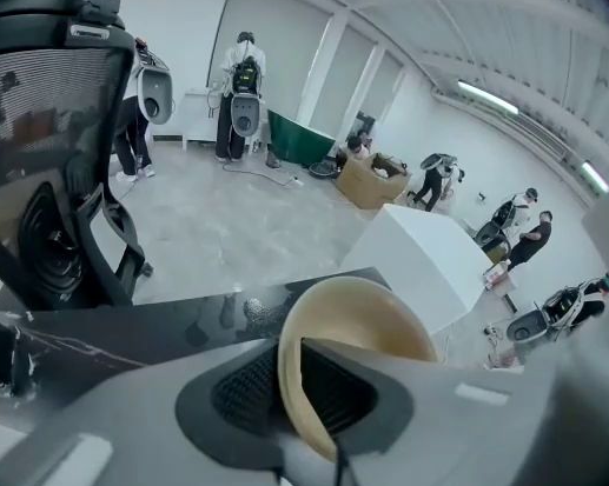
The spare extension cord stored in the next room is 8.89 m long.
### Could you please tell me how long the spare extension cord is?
The spare extension cord is 8.89 m long.

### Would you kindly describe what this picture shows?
A wide-angle view of a white room shows a beige bowl at the gripper in front, a black mesh chair on the left, a big white block, a green tub, a cardboard box, and several people, some wearing backpack-like gear.

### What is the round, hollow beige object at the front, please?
A bowl

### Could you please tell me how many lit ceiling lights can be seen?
Two lights

### camera to the big white block at x=422, y=265 distance pls
Measure in feet. Round it. Just the number.
3

